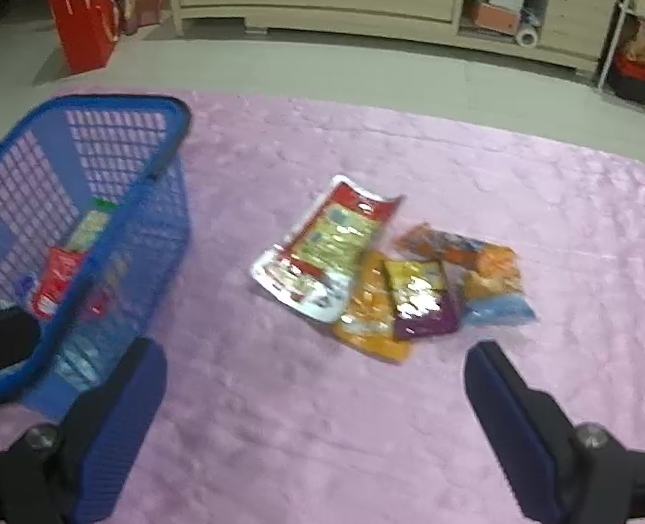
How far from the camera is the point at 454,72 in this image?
1386 mm

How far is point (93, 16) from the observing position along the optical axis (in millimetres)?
1330

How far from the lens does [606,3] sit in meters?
1.14

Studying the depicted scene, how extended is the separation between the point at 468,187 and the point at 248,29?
57.73 inches

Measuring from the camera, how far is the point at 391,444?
286 mm

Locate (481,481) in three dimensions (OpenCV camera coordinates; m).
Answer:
(0.108, 0.152, 0.266)

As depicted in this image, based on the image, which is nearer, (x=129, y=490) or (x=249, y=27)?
(x=129, y=490)

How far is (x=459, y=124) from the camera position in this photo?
502mm

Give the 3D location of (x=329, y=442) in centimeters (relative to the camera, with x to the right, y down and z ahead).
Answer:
(0.5, 12.3, 28.8)

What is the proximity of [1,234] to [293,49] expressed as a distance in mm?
1401

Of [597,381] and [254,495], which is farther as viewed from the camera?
[597,381]

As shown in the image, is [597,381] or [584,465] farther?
[597,381]

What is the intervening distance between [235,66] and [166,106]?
1.25m

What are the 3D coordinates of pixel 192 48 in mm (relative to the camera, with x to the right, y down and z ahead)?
(-505, -818, 1535)

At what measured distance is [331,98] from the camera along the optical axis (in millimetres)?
1287

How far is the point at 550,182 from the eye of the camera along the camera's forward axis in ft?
1.45

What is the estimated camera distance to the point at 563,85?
4.476 ft

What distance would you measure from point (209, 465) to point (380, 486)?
11.4 centimetres

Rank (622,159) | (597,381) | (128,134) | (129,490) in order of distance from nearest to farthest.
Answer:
(129,490), (597,381), (128,134), (622,159)

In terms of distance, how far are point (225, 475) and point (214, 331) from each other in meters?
0.11

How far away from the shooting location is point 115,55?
5.080 feet

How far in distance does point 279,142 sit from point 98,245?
0.947 ft

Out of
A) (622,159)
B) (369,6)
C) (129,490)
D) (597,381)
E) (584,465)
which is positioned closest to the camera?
(584,465)
